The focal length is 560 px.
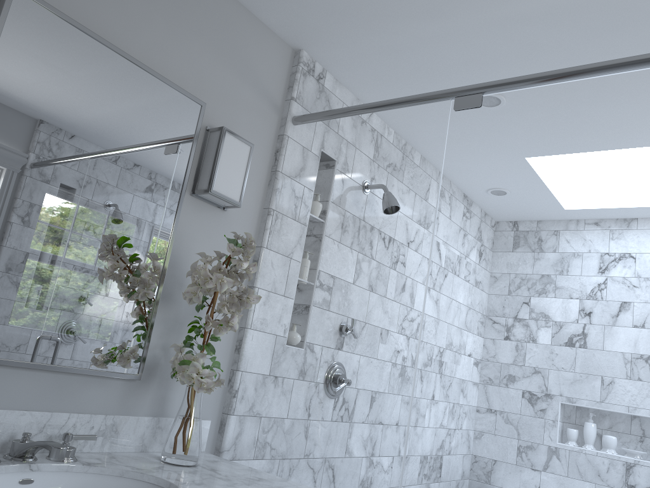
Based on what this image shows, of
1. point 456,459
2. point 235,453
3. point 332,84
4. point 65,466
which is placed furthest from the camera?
point 456,459

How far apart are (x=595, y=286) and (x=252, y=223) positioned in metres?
4.77

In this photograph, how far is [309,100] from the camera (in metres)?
2.47

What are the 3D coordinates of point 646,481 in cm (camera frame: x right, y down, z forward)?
(264, 195, 461)

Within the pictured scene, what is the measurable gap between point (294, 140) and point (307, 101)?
4098 mm

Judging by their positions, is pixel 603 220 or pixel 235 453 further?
pixel 603 220

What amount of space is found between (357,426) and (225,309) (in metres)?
3.36

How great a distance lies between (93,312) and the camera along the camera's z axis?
5.48ft

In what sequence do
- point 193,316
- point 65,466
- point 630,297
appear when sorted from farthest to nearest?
point 630,297
point 193,316
point 65,466

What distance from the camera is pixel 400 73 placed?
8.16 feet

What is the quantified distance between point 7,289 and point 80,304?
21cm

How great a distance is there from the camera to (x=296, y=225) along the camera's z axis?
19.4ft

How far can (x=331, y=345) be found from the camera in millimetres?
5139

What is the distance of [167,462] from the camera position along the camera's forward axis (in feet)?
5.59

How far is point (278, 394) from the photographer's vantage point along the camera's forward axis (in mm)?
4828

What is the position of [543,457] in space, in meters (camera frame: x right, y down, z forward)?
(1.96, 1.92, 5.06)

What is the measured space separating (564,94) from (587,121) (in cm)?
35

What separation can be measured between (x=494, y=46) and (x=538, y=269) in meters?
4.53

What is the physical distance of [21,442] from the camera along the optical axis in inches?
56.8

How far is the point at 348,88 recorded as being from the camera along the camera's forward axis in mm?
2698

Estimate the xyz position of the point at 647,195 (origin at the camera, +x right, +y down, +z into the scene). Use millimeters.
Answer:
(3413, -514, 5964)

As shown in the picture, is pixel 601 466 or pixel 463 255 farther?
pixel 463 255

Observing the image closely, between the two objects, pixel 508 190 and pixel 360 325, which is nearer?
pixel 360 325
